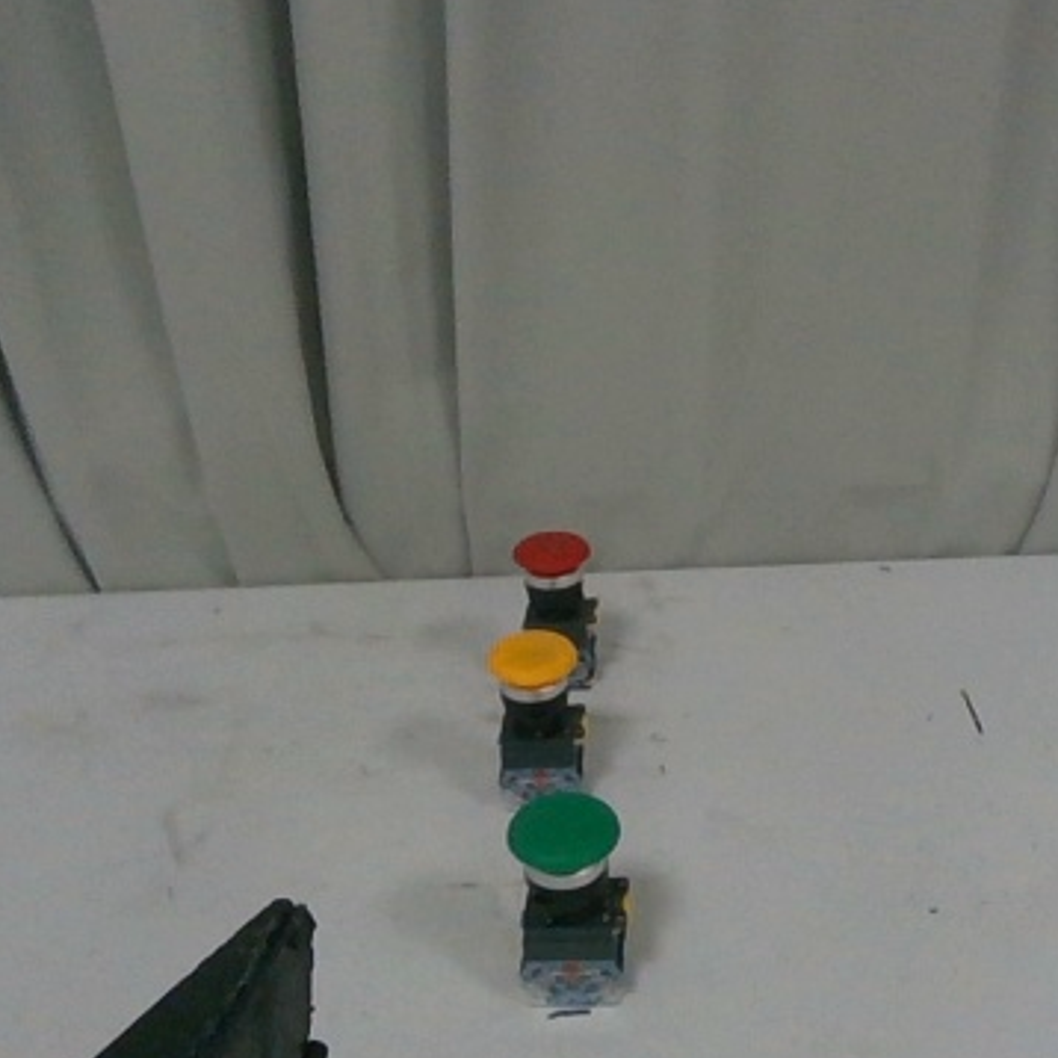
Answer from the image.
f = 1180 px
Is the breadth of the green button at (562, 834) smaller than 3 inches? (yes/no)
Yes
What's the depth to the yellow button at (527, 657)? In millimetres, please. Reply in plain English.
From the viewpoint of this photo, the yellow button at (527, 657) is 490 millimetres away.
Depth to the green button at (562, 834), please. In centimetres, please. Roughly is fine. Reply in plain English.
The green button at (562, 834) has a depth from the camera of 39 centimetres.
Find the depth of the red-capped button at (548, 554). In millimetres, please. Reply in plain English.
Relative to the camera, the red-capped button at (548, 554) sits at a depth of 575 millimetres.
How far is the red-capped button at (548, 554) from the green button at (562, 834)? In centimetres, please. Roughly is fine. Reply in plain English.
The real-world distance between the red-capped button at (548, 554) and the green button at (562, 834) is approximately 21 centimetres.
